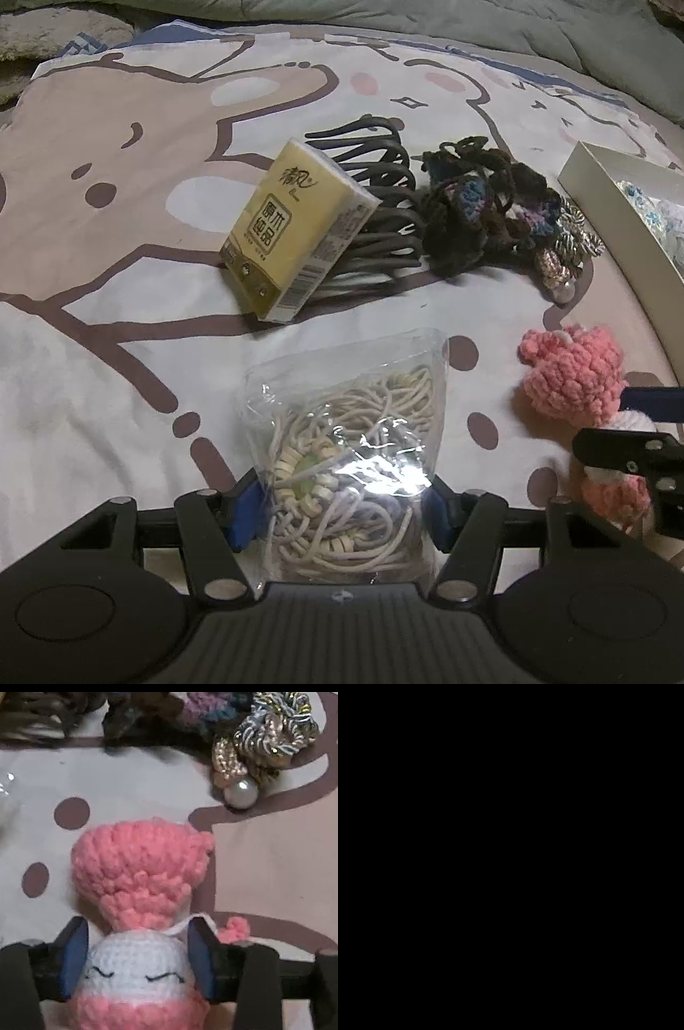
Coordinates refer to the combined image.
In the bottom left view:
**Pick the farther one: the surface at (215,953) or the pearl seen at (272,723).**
pearl seen at (272,723)

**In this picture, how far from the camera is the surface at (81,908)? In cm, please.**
19.8

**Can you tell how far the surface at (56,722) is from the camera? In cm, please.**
23.2

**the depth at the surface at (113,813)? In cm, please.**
21.8

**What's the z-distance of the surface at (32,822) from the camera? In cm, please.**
21.8

